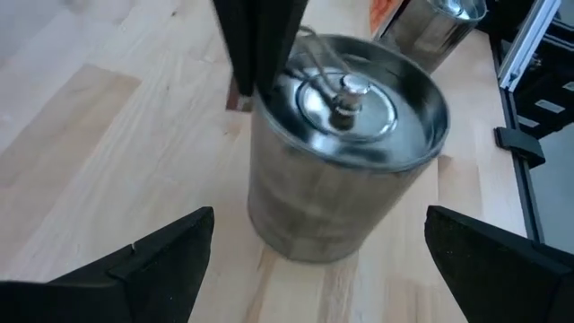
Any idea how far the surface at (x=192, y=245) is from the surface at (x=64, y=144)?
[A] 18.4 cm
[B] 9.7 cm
[A] 18.4 cm
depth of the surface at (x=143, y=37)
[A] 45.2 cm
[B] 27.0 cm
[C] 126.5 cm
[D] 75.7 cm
[B] 27.0 cm
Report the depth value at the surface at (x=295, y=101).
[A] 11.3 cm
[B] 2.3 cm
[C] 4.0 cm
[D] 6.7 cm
[A] 11.3 cm
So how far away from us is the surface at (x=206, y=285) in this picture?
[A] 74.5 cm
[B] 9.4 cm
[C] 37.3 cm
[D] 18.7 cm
[D] 18.7 cm
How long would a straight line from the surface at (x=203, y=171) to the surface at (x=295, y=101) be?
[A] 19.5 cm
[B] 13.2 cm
[B] 13.2 cm
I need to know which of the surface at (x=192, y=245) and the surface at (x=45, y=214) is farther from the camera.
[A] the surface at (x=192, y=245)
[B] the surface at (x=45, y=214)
[B] the surface at (x=45, y=214)
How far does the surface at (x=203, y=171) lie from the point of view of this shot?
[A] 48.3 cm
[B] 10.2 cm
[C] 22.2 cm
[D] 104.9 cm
[C] 22.2 cm
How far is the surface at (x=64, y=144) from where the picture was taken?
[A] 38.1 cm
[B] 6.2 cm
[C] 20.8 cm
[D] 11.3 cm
[C] 20.8 cm
